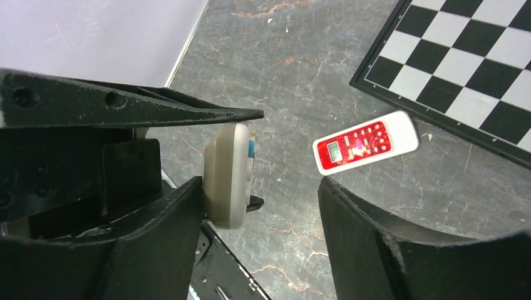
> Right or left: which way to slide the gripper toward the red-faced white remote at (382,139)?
For alignment with the red-faced white remote at (382,139), the direction of travel is right.
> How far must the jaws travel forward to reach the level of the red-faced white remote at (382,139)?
Ignoring sideways offset, the red-faced white remote at (382,139) is ahead of the fingertips along the gripper's pointing direction by 14.9 cm.
